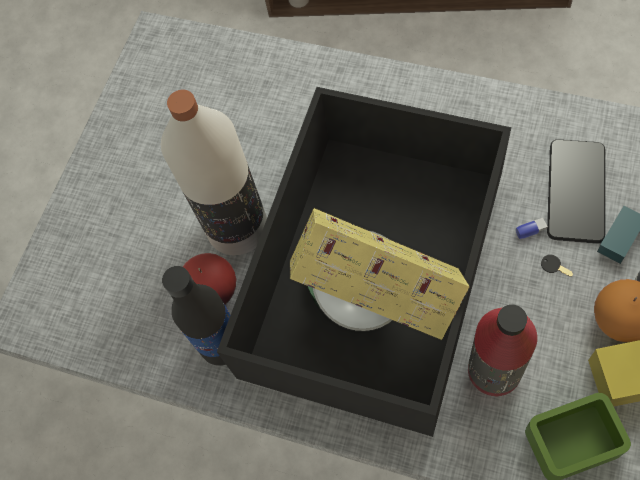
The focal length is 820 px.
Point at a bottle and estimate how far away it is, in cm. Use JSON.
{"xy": [213, 174], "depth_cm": 93.2}
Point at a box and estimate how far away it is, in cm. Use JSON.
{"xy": [377, 274], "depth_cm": 92.1}
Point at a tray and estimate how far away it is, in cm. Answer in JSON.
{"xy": [577, 437], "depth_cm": 98.5}
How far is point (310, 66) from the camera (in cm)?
125.2
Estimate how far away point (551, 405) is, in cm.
100.6
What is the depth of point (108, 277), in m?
1.139
